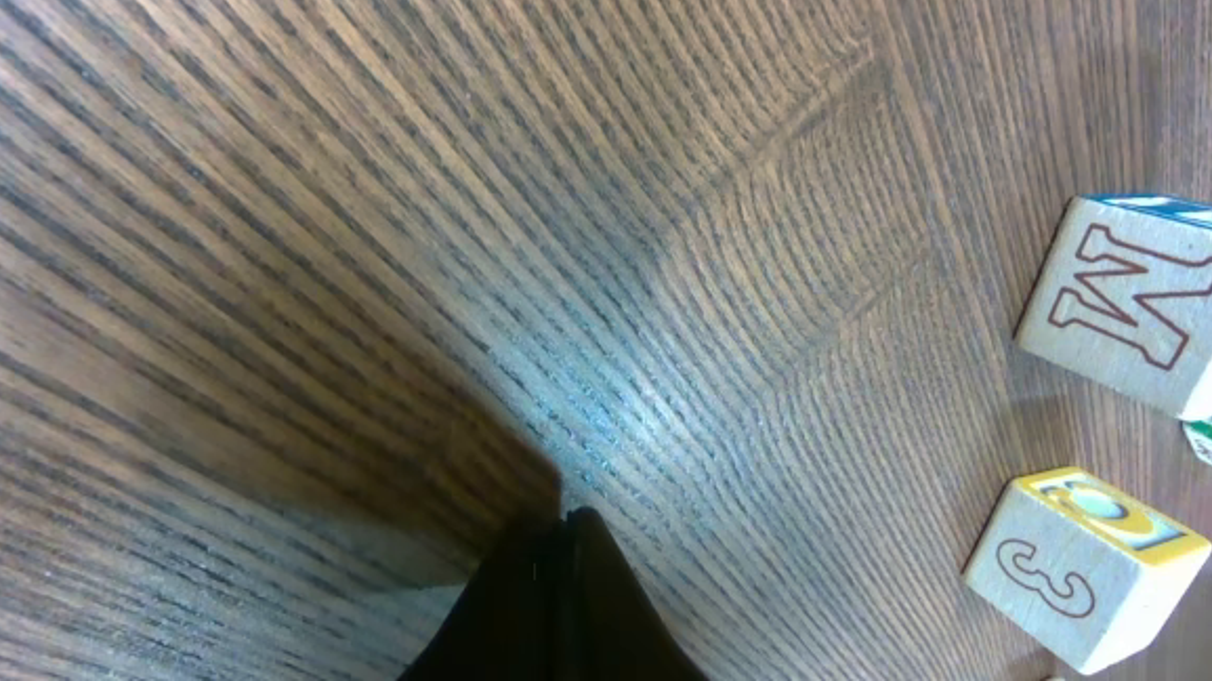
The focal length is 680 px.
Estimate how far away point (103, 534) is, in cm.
7.1
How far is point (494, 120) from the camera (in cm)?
7.1
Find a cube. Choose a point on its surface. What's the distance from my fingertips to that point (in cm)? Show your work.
Where the fingertips would meet: at (548, 545), depth ≈ 9.5 cm
Cube: at (1087, 562), depth ≈ 14.4 cm
Forward = object depth - fingertip depth = 14.4 - 9.5 = 4.9 cm
Right of the fingertips ≈ 11.4 cm
Down from the fingertips ≈ 2.1 cm
Total distance = √(forward² + right² + down²) = √(4.9² + 11.4² + 2.1²) = 12.6 cm
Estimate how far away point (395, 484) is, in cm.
8.4
